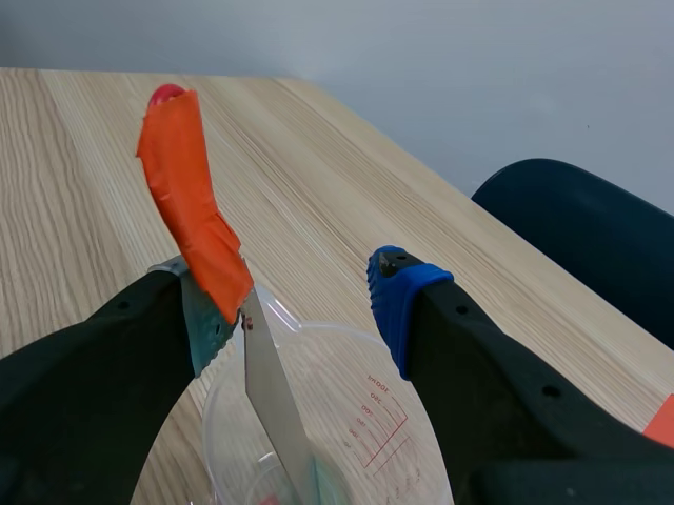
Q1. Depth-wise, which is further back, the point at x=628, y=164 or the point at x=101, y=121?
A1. point at x=628, y=164

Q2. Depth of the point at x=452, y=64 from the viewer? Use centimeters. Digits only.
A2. 68.7

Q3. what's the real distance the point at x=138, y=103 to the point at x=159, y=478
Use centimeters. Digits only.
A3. 43.1

